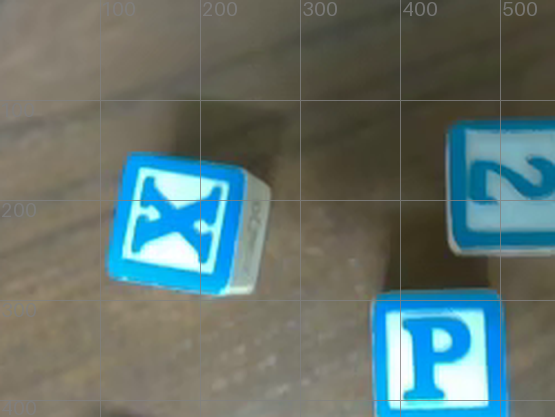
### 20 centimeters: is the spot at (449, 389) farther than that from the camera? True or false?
False

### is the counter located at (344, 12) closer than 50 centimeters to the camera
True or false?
True

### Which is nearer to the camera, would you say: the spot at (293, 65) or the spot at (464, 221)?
The spot at (464, 221)

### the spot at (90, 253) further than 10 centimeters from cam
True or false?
True

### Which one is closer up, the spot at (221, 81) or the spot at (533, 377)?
The spot at (533, 377)

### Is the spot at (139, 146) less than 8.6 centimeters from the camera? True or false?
False

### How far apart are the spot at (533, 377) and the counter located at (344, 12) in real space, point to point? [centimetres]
11.4 centimeters

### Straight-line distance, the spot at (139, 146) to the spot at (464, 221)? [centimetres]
9.9 centimeters

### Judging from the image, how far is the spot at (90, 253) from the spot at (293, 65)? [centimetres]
7.8 centimeters

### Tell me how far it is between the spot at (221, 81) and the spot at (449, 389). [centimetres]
10.8 centimeters

